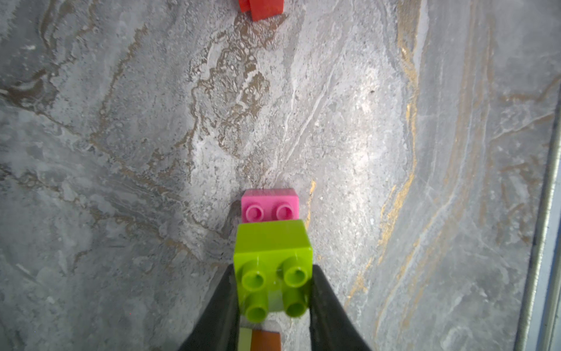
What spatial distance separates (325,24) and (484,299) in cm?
20.3

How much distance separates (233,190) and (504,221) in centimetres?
18.2

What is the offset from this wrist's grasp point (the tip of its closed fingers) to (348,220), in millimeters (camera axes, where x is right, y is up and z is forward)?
(47, 17, 34)

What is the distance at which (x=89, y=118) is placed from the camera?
12.0 cm

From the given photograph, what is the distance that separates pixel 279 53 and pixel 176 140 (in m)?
0.081

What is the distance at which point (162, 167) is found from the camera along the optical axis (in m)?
0.123

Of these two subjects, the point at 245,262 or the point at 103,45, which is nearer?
the point at 245,262

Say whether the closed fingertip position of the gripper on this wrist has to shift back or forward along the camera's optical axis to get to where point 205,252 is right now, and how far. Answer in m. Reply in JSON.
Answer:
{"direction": "forward", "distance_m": 0.033}

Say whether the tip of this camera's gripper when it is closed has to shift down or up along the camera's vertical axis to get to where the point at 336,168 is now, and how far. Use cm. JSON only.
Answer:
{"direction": "up", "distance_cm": 4.9}

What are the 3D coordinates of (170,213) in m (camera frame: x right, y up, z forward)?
(-0.068, -0.028, 0.126)

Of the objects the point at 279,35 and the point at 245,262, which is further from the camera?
the point at 279,35

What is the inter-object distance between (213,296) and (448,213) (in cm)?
15.0

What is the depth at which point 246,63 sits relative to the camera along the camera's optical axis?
0.119 m

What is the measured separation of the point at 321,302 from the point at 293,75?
11.0cm

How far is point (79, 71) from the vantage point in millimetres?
118

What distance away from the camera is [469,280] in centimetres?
13.4

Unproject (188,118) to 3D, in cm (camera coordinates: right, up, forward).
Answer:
(-5.4, 2.8, 12.1)

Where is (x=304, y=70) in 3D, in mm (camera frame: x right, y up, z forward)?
(17, 55, 121)

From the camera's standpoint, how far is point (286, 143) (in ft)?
0.407

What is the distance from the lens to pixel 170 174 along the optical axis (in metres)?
0.124

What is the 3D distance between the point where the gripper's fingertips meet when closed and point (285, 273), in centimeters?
2.6

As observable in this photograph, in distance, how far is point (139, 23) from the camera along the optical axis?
116mm

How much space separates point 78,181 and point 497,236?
27.6 cm

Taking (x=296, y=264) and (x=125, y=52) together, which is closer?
(x=296, y=264)

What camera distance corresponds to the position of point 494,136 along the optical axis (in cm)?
12.7
